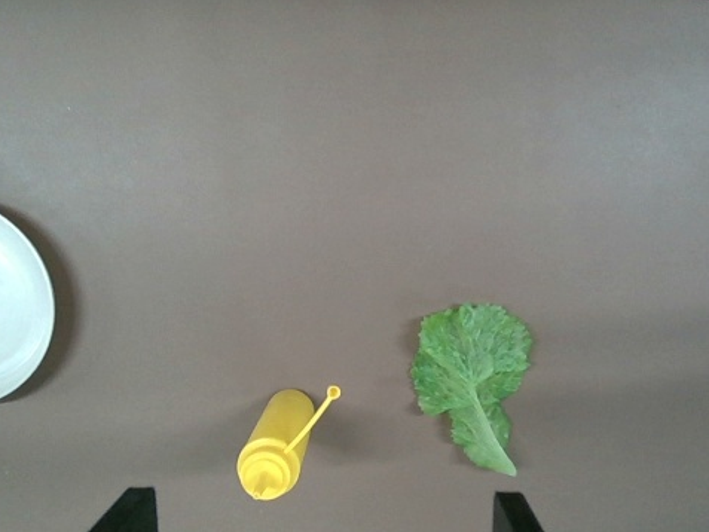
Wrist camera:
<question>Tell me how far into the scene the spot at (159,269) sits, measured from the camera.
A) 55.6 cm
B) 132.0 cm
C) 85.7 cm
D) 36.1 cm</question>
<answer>A</answer>
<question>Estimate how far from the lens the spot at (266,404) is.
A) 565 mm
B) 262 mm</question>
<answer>A</answer>
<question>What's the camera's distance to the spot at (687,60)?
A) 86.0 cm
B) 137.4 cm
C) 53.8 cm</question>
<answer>C</answer>
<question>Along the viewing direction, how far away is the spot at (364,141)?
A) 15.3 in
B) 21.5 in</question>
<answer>B</answer>
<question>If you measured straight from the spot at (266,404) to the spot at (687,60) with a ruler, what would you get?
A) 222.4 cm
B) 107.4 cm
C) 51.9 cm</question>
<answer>C</answer>
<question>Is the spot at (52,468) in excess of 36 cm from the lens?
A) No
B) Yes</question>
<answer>B</answer>
